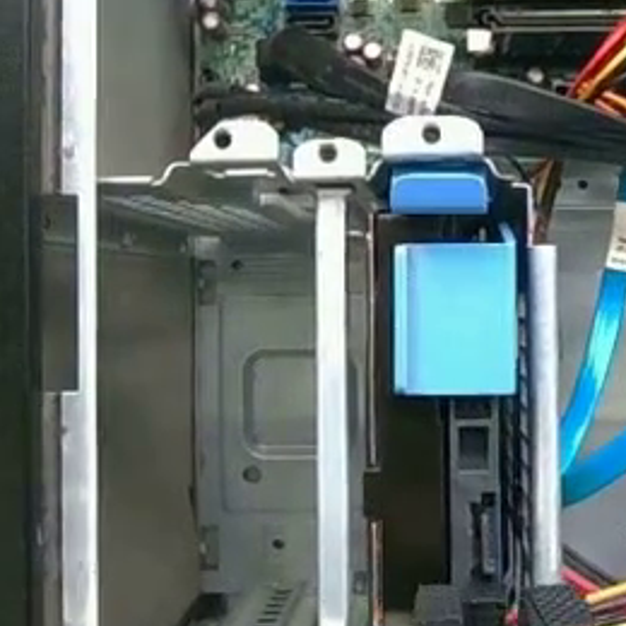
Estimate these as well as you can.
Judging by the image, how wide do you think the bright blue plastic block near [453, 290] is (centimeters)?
around 2.1cm
